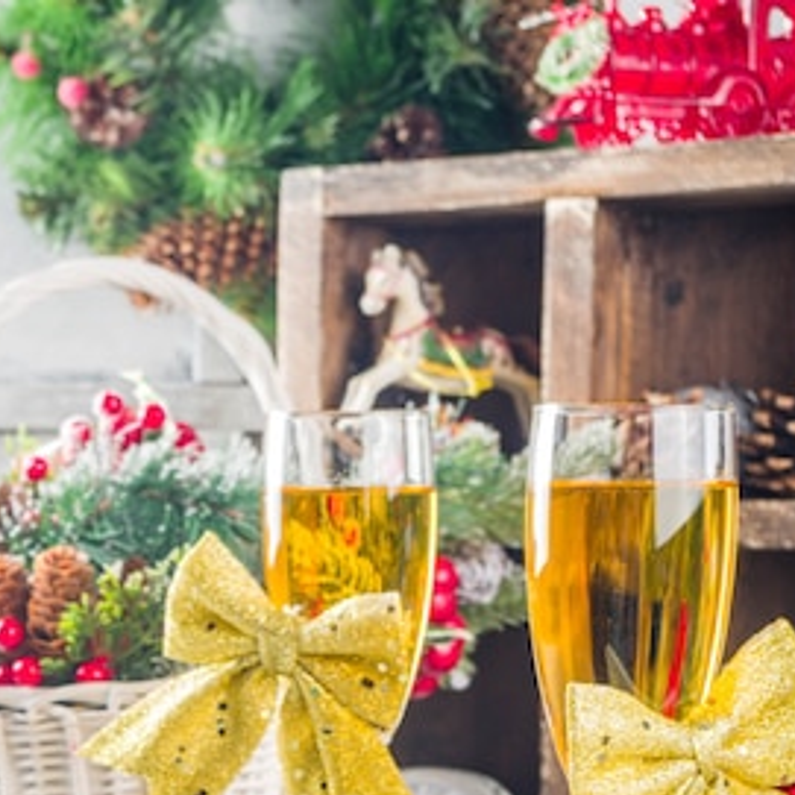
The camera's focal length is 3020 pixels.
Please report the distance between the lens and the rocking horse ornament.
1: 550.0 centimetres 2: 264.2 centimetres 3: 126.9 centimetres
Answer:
3
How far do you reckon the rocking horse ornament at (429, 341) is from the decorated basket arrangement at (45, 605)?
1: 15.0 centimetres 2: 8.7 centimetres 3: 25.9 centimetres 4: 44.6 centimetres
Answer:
3
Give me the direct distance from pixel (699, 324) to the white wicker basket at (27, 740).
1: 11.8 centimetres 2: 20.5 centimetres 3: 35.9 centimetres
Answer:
3
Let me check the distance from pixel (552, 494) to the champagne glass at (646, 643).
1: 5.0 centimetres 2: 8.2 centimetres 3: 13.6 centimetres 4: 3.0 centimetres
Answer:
1
